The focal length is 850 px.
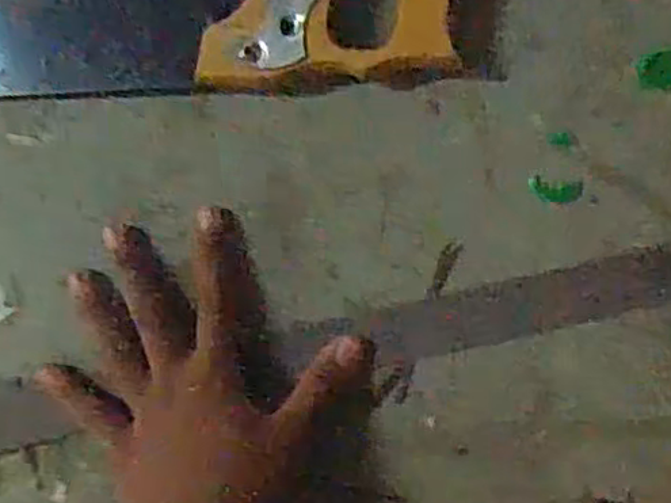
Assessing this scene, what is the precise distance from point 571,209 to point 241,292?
174 mm

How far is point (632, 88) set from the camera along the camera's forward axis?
0.409 m

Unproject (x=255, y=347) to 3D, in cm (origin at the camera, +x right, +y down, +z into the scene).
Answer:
(-3.9, 5.0, 44.1)

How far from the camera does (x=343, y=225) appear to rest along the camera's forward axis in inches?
17.26

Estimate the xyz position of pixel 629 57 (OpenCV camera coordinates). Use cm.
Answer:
(14.5, -9.5, 40.8)

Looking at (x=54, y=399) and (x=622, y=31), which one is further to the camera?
(x=54, y=399)

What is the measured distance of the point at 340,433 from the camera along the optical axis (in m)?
0.425

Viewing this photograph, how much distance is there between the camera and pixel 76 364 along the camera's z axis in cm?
47.3

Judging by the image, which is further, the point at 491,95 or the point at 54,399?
the point at 54,399

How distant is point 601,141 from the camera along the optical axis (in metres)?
0.415

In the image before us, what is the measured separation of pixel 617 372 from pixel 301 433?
161 millimetres

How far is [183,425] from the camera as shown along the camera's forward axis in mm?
435

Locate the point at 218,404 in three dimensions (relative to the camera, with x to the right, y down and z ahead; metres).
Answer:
(-0.057, 0.078, 0.434)

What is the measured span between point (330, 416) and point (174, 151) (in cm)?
15.8

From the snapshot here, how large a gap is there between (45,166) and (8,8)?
0.286 ft

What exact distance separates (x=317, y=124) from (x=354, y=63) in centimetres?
3.6

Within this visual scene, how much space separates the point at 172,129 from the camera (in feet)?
1.491

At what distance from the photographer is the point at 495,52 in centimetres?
42.3

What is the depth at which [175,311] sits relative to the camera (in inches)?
17.79

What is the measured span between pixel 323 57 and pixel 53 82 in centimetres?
15.1
